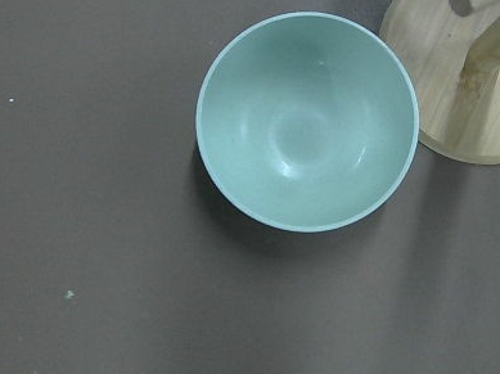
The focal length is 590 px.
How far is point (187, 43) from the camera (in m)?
0.424
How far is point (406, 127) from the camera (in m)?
0.366
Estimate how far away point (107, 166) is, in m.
0.407
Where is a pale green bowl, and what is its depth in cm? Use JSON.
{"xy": [309, 117], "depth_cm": 40.8}
